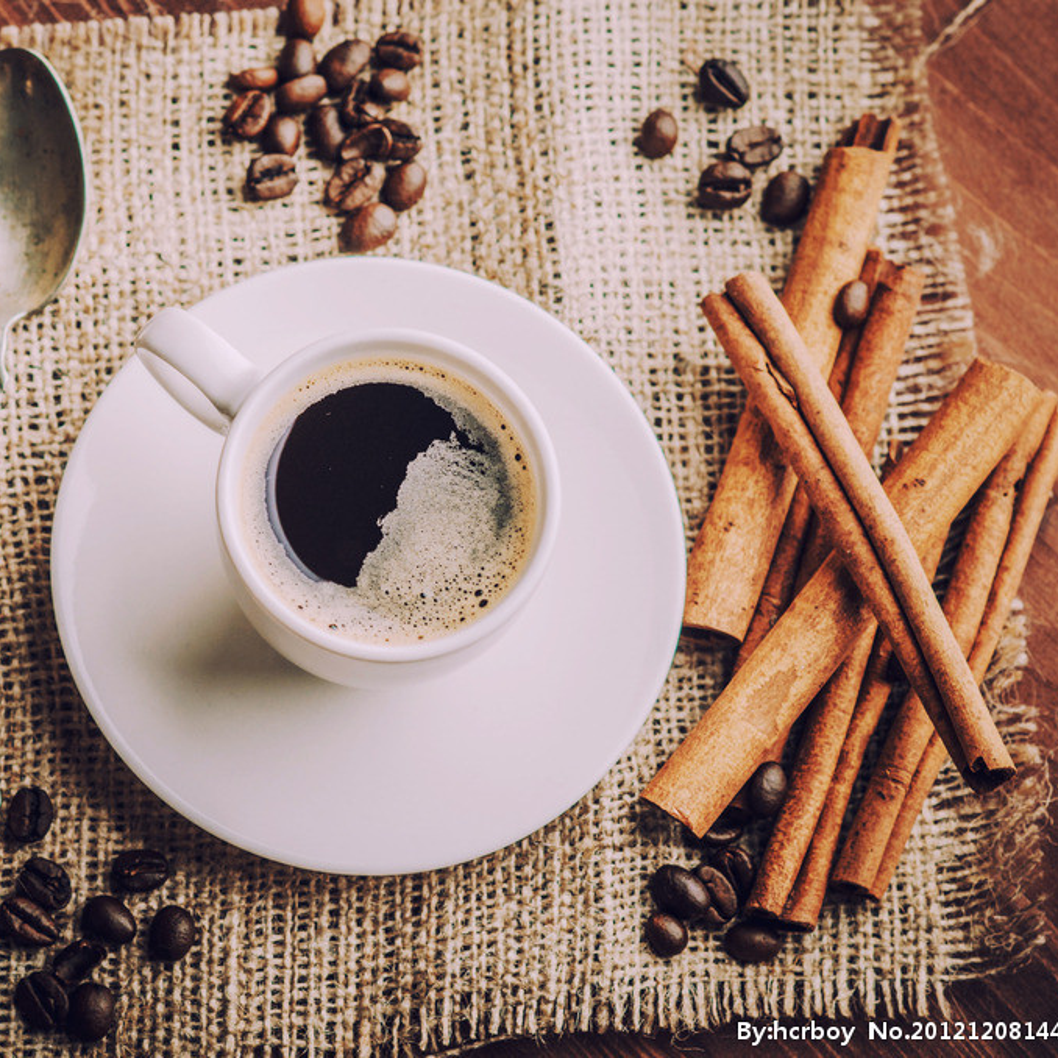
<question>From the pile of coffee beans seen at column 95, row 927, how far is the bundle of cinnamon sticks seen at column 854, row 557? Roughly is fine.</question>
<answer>About 0.17 m</answer>
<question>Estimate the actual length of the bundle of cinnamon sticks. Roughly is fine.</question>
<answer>About 0.16 m</answer>
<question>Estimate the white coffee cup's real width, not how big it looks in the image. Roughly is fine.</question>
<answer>About 0.06 m</answer>
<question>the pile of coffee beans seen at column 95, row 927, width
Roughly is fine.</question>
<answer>About 0.04 m</answer>
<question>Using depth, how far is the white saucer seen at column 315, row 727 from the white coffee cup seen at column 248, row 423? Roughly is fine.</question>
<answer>About 0.06 m</answer>
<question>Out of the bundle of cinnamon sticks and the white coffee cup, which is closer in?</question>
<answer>The white coffee cup</answer>
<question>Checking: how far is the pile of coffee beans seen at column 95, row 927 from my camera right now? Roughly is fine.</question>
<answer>About 0.28 m</answer>
